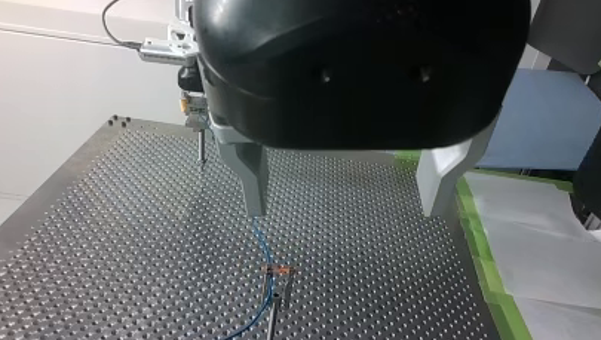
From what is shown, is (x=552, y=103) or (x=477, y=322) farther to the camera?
(x=552, y=103)

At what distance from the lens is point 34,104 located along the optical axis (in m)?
1.604

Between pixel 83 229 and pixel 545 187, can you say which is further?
pixel 545 187

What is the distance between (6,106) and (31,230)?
1116 millimetres

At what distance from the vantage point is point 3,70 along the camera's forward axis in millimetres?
1543

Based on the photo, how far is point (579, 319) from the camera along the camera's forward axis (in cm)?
70.2

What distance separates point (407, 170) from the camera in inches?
41.66

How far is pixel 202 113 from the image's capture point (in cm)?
86.3

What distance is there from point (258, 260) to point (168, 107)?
3.331 feet

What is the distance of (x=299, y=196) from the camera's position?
0.905 meters

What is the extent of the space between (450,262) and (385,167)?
12.83 inches

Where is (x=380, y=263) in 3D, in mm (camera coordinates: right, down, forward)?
(136, 159, 758)

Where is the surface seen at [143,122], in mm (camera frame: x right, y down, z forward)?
(-379, -114, 1103)

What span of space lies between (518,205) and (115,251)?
81.9 centimetres

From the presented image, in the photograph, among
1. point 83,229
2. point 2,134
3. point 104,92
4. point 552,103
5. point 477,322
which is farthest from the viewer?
point 2,134

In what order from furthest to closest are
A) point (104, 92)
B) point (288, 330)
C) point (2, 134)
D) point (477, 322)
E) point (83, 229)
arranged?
point (2, 134), point (104, 92), point (83, 229), point (477, 322), point (288, 330)

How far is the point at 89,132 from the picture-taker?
1.655 meters

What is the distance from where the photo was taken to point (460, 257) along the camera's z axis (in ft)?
2.620

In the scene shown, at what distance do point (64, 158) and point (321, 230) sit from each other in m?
1.296

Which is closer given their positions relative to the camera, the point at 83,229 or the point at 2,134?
the point at 83,229

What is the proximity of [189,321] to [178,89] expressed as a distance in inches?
43.03

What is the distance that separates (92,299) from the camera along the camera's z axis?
625 mm

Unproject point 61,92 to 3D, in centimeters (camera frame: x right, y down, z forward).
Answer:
(-81.6, -26.3, 157.7)
